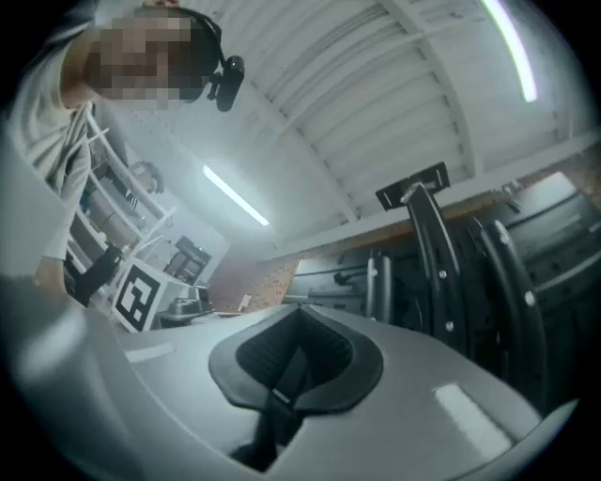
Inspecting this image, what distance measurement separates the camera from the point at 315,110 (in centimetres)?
105.4

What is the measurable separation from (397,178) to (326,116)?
0.934 m

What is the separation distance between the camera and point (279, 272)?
2065mm

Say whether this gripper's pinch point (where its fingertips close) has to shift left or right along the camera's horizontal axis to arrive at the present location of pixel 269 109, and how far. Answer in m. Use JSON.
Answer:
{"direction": "left", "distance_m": 0.293}

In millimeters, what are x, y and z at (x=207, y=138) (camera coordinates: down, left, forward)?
(-1340, 1301, 1521)

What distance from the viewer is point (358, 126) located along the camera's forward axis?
3.429ft

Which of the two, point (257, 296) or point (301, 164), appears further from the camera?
point (257, 296)

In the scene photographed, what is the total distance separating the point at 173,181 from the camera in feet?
7.320

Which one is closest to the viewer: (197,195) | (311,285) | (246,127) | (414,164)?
(311,285)

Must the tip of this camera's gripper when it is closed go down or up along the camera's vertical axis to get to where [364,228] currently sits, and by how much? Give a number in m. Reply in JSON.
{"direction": "up", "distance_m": 0.124}

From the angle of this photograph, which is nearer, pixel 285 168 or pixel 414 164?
pixel 414 164

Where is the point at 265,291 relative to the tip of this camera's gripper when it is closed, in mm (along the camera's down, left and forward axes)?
(781, 523, 1872)

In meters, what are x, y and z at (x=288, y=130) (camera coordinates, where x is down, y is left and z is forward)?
(-1.000, 0.117, 1.163)

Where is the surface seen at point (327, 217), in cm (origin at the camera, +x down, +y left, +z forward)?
(-25.0, -36.6, 194.9)

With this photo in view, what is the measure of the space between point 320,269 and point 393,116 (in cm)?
139.0

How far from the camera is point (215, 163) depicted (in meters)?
1.812

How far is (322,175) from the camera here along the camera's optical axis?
1.371m

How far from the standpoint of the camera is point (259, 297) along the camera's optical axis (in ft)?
6.514

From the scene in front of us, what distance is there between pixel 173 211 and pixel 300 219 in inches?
69.59

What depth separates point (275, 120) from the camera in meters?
1.091

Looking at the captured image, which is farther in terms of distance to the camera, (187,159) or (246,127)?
(187,159)

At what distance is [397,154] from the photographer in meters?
1.085

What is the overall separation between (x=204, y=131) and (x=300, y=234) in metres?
2.146

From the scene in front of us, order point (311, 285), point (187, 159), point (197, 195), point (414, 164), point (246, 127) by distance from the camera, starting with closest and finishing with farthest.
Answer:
point (311, 285), point (414, 164), point (246, 127), point (187, 159), point (197, 195)

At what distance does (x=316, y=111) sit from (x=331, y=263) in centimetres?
135.3

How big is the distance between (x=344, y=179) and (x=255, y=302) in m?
2.057

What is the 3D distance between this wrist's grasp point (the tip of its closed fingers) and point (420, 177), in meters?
0.506
